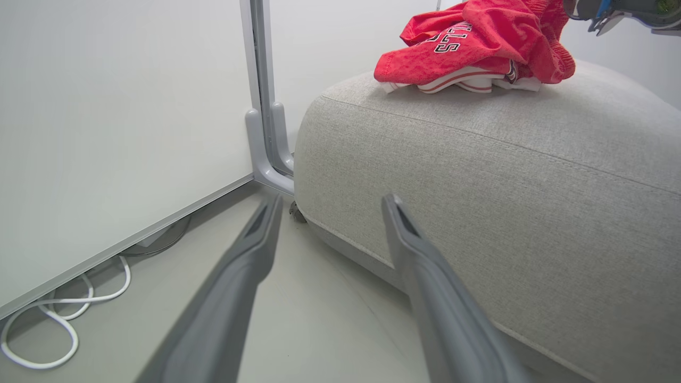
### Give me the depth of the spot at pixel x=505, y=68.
29.2 cm.

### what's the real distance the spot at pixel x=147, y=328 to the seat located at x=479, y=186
54.6 cm.

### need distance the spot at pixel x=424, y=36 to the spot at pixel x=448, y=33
4.0 cm.

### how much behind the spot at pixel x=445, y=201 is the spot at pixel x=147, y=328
11.8 cm.

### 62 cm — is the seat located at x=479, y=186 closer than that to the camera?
Yes.

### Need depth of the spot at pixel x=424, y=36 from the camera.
31.9 cm.

